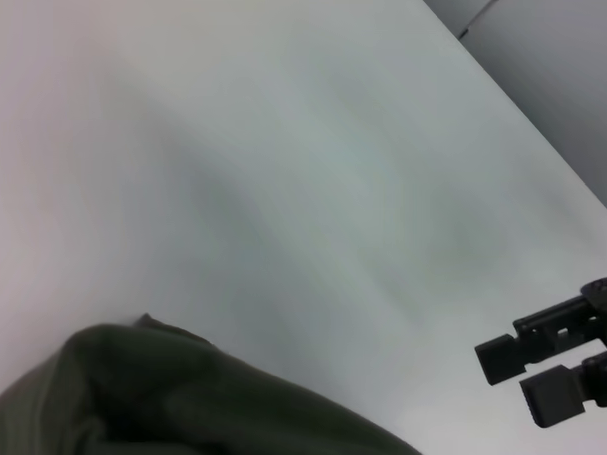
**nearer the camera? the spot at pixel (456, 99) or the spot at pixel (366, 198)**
The spot at pixel (366, 198).

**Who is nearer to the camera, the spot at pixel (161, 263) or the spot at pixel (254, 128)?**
The spot at pixel (161, 263).

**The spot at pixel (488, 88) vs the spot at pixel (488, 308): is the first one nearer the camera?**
No.

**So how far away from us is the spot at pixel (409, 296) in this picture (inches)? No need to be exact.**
16 inches.

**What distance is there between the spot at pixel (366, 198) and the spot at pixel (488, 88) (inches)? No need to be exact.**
8 inches.

